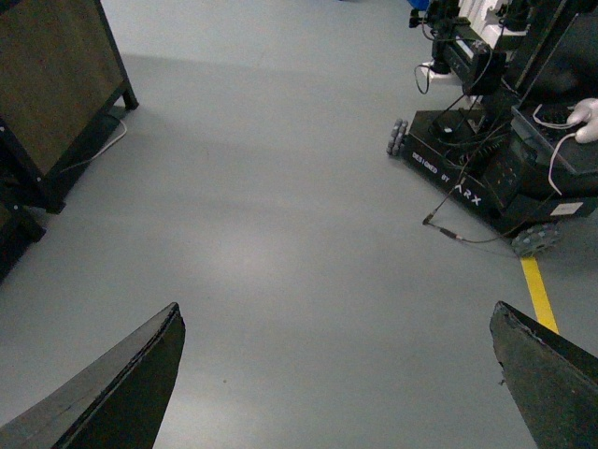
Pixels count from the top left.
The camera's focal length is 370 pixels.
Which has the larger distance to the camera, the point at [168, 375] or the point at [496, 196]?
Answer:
The point at [496, 196]
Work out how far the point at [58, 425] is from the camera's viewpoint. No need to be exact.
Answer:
6 centimetres
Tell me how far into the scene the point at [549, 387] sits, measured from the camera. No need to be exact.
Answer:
8 centimetres
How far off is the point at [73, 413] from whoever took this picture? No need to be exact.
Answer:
6 centimetres
